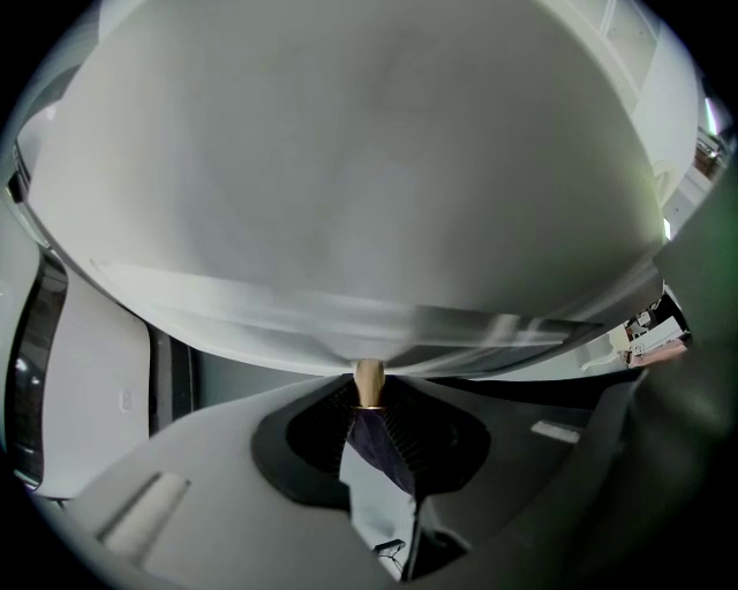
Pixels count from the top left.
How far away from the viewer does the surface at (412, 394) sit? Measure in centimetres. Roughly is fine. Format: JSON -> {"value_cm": 7}
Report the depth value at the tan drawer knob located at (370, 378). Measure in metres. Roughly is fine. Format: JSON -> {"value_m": 0.09}
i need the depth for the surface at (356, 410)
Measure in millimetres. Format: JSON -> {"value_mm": 92}
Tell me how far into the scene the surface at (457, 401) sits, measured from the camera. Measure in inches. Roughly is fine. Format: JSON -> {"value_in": 2}
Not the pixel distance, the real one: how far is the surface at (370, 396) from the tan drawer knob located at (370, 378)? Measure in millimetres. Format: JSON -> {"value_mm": 11}
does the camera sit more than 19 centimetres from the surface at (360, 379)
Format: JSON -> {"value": false}
